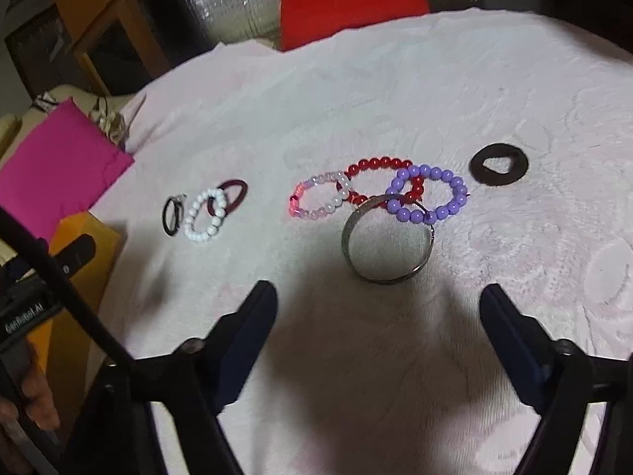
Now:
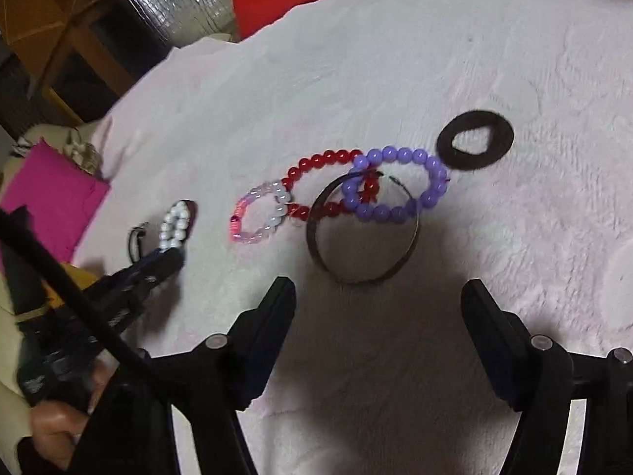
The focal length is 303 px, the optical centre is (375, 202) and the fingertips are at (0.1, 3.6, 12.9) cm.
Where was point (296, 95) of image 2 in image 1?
[349, 110]
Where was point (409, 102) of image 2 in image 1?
[449, 131]
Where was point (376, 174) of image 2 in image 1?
[421, 180]
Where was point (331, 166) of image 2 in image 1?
[385, 169]
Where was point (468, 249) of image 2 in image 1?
[492, 238]
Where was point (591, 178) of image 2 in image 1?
[582, 200]
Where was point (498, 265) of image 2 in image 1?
[512, 250]
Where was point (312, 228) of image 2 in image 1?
[353, 220]
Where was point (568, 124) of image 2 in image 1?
[569, 162]
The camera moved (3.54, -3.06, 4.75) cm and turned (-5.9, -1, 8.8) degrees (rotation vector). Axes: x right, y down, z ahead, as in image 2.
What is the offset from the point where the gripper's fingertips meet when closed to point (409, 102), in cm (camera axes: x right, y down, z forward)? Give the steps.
Same point in image 1: (449, 131)
Lens distortion: too large to triangulate
Depth: about 20.9 cm
Right of the camera: about 2.4 cm
Down from the camera: about -7.2 cm
Offset = (right, down, depth) - fingertips = (2.4, -7.2, 20.9) - (0.1, 3.6, 12.9) = (2.3, -10.8, 8.0) cm
If I closed now, would that point be between the fingertips? no
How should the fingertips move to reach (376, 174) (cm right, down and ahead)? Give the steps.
Same point in image 1: (421, 180)
Lens distortion: small
Corrected for the turn = (421, 180) rotated by (5.9, 1, -8.8) degrees = (421, 141)
Parallax in x = 421 - 376 = 45 px
Pixels from centre = 421 - 375 = 46 px
Depth = (focal length * move right - pixels from centre * move ahead) / parallax = (303 * 3.54 - 46 * 4.75) / 45 = (1072.62 - 218.5) / 45 = 854.12 / 45 = 19.0 cm
Right of the camera = (x - centre x) * depth / focal length = (376 - 375) * 19.0 / 303 = 0.1 cm
Down from the camera = (y - centre y) * depth / focal length = (174 - 202) * 19.0 / 303 = -1.8 cm
Offset = (right, down, depth) - fingertips = (0.1, -1.8, 19.0) - (0.1, 3.6, 12.9) = (0.0, -5.4, 6.1) cm
If I closed now, would that point be between the fingertips? no
